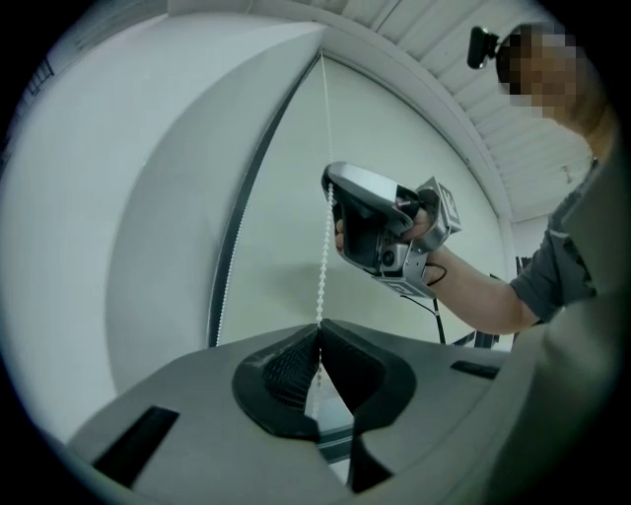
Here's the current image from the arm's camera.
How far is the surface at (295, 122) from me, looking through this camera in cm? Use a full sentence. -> Along the camera's viewing axis, the surface at (295, 122) is 34.3cm out.
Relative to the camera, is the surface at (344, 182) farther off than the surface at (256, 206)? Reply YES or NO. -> NO
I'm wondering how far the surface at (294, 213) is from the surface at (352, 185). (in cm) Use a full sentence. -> Taking depth into account, the surface at (352, 185) and the surface at (294, 213) are 18.3cm apart.
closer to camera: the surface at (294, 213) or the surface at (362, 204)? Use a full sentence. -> The surface at (294, 213) and the surface at (362, 204) differ in depth, and the closer of them is the surface at (362, 204).
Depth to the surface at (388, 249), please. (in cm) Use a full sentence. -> From where the picture was taken, the surface at (388, 249) is about 16.8cm away.
